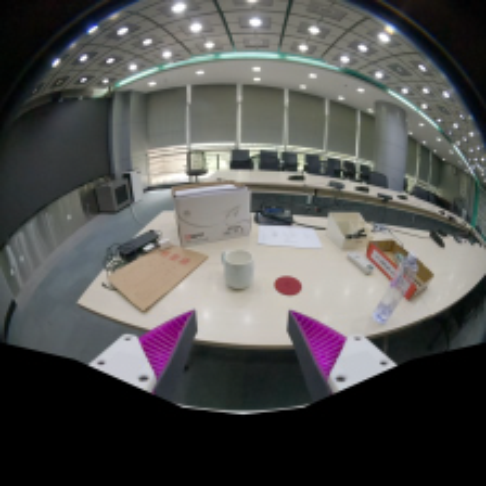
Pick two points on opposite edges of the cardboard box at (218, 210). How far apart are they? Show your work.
Physical span ≈ 31.1 cm
Endpoints: (176, 217), (249, 206)
Span in pixels = √((249 − 176)² + (217 − 206)²) = 74 px
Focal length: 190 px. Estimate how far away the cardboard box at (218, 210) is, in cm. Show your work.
Distance from the camera = focal length × physical span / span in pixels = 190 × 31.1 / 74 = 79.9 cm
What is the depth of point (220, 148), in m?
4.873
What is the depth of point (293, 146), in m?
5.028
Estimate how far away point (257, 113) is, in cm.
447.0
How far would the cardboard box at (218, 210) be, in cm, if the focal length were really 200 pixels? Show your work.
Distance from the camera = focal length × physical span / span in pixels = 200 × 31.1 / 74 = 84.1 cm
